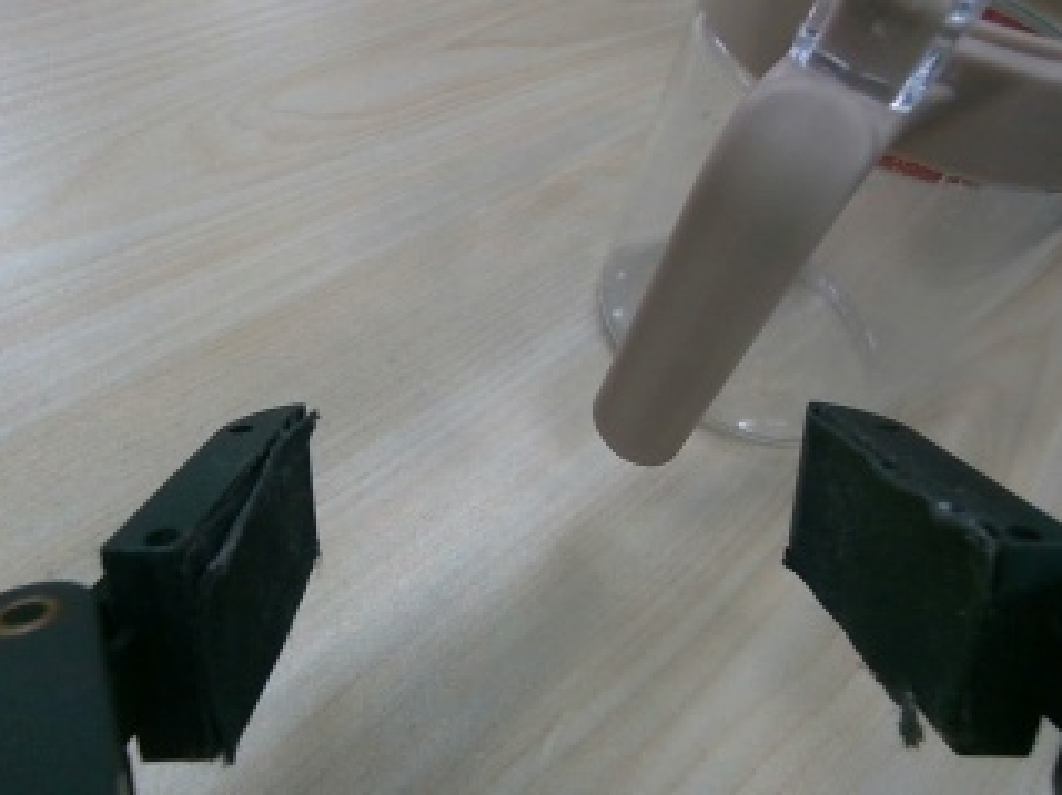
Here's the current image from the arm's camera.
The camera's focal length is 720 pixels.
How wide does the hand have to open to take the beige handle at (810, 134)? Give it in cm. 1.7 cm
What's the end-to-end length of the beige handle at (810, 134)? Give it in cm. 6.6 cm
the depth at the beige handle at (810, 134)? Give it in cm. 8.7 cm
